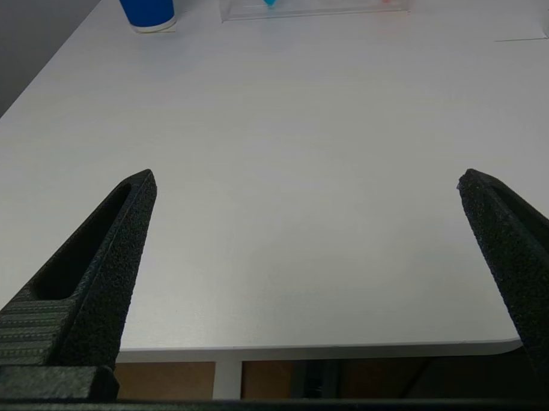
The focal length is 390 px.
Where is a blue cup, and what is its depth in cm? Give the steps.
Location: (138, 2)
Edges: (122, 6), (172, 0)
Apparent size = √((172 − 122)² + (6 − 0)²) = 50 px
Physical size ≈ 6.0 cm
Distance from the camera = focal length × physical size ÷ apparent size = 390 × 6.0 ÷ 50 = 46.8 cm
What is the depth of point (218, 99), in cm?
37.4
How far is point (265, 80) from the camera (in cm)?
39.2
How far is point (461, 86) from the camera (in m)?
0.363
